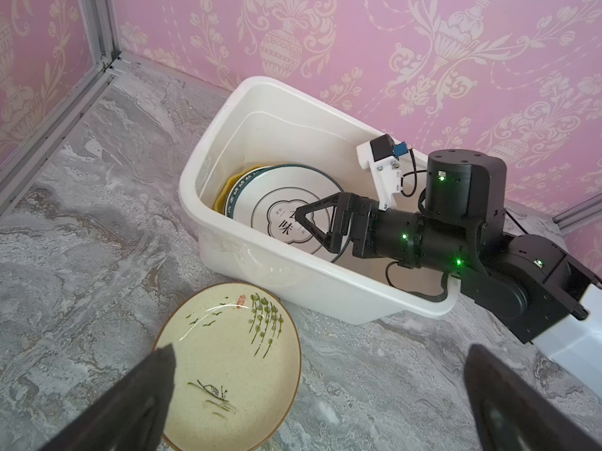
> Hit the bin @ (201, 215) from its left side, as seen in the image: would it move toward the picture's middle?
yes
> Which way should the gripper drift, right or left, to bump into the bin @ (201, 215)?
left
